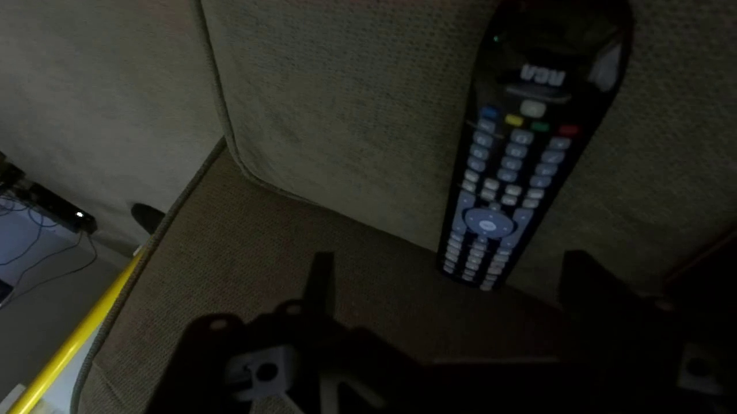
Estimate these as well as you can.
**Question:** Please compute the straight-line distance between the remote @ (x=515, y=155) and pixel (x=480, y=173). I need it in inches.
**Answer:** 0.9

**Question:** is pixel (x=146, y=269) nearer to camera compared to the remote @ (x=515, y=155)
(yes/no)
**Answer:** No

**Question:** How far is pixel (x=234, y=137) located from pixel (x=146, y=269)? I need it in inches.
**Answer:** 6.1

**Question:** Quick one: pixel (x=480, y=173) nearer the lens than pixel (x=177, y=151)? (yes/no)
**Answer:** Yes

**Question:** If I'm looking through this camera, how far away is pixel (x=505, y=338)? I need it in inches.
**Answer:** 14.3

